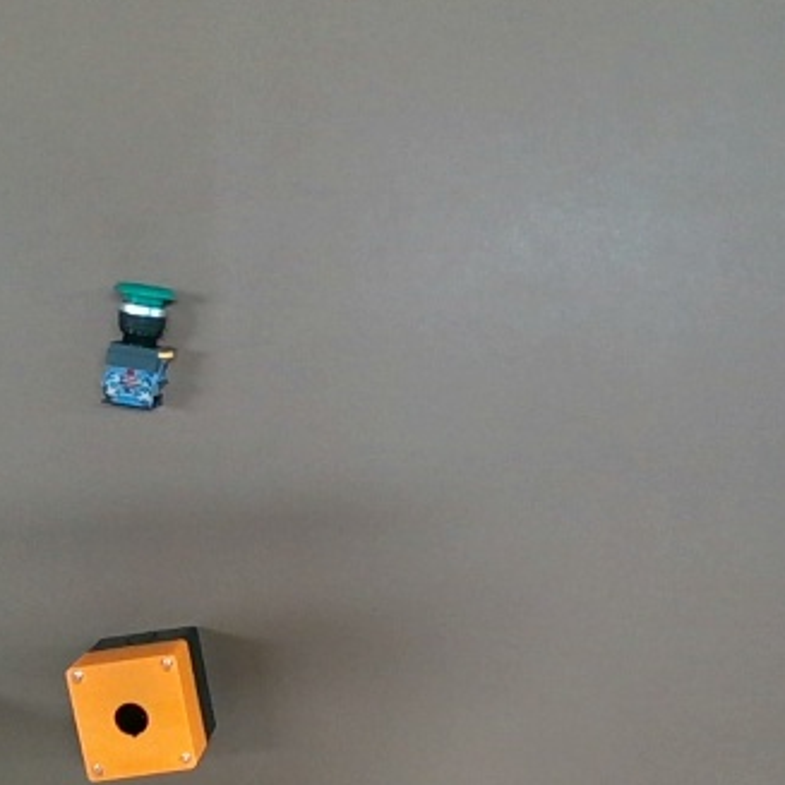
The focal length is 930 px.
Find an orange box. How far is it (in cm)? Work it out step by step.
Position in the image: (138, 692)
Endpoints: (74, 716), (207, 694)
Apparent size = √((207 - 74)² + (716 - 694)²) = 135 px
True size ≈ 8.5 cm
Depth = focal length × true size / apparent size = 930 × 8.5 / 135 = 58.6 cm
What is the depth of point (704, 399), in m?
0.622
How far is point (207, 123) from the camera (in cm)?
59.8
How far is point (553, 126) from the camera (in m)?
0.596
